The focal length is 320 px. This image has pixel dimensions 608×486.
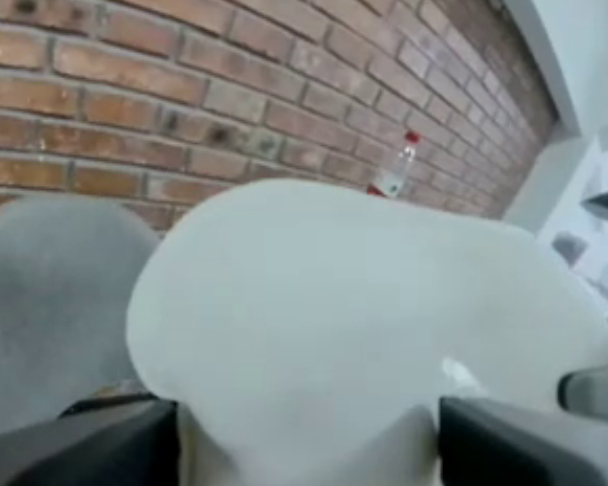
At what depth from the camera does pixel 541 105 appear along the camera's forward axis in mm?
1097

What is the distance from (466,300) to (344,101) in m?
0.595

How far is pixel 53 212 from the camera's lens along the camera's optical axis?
263mm

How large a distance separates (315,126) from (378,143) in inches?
7.71

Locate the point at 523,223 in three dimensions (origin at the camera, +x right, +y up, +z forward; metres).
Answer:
(1.107, 0.106, 1.414)

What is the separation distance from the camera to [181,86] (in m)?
0.457

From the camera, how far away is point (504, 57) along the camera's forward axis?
31.81 inches

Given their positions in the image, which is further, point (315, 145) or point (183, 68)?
point (315, 145)

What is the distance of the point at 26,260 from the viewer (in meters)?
0.240

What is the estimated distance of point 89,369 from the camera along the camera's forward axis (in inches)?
13.43

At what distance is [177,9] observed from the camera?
0.387m

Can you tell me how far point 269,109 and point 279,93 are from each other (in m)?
0.036

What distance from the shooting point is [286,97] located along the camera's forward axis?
22.10 inches

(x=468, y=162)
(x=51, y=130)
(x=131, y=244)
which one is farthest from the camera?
(x=468, y=162)

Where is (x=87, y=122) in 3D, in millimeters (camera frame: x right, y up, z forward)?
(-327, 184, 409)

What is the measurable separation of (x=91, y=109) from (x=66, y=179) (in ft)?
0.391

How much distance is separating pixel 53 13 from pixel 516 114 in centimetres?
135.7

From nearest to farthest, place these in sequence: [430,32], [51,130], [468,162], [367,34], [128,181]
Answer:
[51,130]
[128,181]
[367,34]
[430,32]
[468,162]

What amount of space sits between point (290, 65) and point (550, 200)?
1467 millimetres

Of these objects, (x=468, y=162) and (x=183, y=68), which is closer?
(x=183, y=68)

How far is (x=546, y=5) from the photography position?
1.882 feet

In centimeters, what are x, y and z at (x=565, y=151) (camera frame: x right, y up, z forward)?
(127.8, 45.6, 126.6)

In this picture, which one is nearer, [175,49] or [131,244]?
[131,244]
